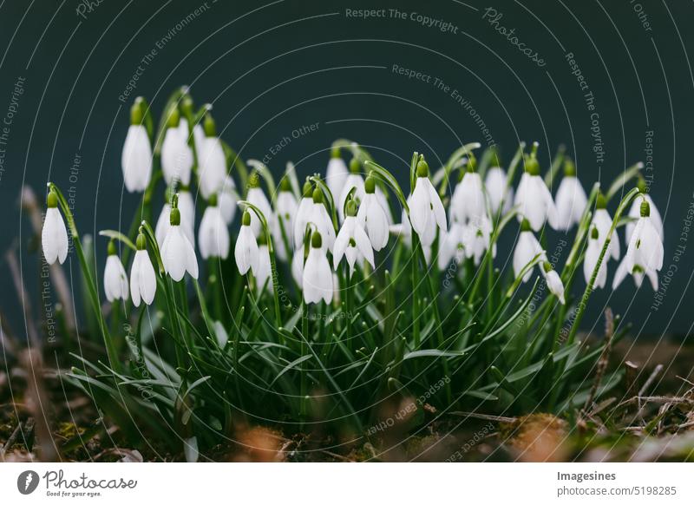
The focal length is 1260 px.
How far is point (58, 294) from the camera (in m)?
0.417
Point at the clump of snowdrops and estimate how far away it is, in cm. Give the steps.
Location: (342, 287)
Edges: (86, 296), (658, 265)
Size in pixels = √((658 - 86)² + (296 - 265)²) = 573 px
Physical size ≈ 17.5 cm
Depth = focal length · physical size / size in pixels = 1260 · 17.5 / 573 = 38.5 cm
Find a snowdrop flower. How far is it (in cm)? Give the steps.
Location: (136, 152)
Edges: (136, 190), (138, 98)
Size in pixels = √((138 - 136)² + (190 - 98)²) = 92 px
Physical size ≈ 2.8 cm
Depth = focal length · physical size / size in pixels = 1260 · 2.8 / 92 = 38.3 cm
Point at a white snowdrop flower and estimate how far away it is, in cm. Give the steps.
Location: (642, 252)
Edges: (636, 285), (647, 201)
Size in pixels = √((647 - 636)² + (285 - 201)²) = 85 px
Physical size ≈ 2.5 cm
Depth = focal length · physical size / size in pixels = 1260 · 2.5 / 85 = 37.1 cm
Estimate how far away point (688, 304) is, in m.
0.443
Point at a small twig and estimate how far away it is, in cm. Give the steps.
Location: (486, 416)
Edges: (450, 413), (517, 420)
Size in pixels = √((517 - 450)² + (420 - 413)²) = 67 px
Physical size ≈ 2.0 cm
Depth = focal length · physical size / size in pixels = 1260 · 2.0 / 67 = 37.6 cm
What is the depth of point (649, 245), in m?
0.368
